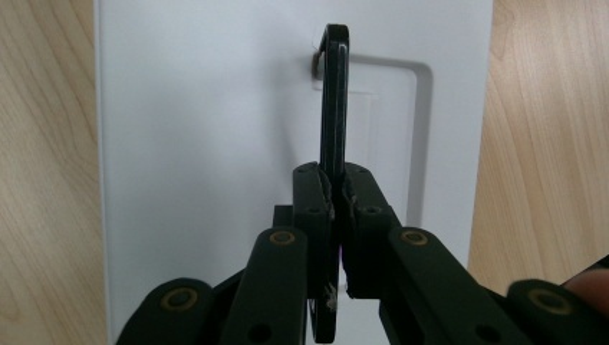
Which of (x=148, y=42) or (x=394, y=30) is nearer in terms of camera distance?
(x=148, y=42)

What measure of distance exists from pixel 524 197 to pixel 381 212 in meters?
0.181

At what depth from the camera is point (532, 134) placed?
200 mm

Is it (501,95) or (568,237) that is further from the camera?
(568,237)

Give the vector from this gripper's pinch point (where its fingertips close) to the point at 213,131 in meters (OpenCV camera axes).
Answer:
(-0.048, -0.024, 0.024)

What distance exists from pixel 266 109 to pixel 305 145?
0.078ft

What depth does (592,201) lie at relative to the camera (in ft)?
0.725

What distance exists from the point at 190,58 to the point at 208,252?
0.299 feet

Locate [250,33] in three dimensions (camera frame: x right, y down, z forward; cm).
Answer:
(-2.2, -5.7, 12.8)

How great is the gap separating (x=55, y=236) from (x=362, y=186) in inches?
5.56

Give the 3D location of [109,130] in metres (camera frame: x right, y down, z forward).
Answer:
(-0.080, -0.017, 0.129)

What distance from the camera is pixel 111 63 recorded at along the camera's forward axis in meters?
0.117

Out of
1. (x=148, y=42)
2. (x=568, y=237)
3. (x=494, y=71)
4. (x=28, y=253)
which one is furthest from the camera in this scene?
(x=568, y=237)

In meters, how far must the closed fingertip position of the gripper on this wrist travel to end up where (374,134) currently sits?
0.051

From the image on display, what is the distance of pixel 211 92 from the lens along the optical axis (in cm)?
13.0

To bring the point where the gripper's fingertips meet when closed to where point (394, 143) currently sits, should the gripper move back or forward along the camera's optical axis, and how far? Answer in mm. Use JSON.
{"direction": "forward", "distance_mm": 41}

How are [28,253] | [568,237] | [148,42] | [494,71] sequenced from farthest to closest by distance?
[568,237], [494,71], [28,253], [148,42]

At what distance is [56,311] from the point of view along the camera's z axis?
5.68 inches

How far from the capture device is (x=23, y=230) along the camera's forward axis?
13.7cm

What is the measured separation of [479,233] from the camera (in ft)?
0.655

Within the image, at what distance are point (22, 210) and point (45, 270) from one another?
0.096ft

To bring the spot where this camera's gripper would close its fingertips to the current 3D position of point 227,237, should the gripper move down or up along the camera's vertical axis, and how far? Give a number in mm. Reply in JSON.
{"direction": "down", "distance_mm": 26}

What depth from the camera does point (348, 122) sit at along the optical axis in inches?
5.73

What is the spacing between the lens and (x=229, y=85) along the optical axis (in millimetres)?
131

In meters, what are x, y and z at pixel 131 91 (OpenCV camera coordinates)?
(-0.068, -0.032, 0.122)

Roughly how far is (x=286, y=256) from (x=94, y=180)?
0.393ft
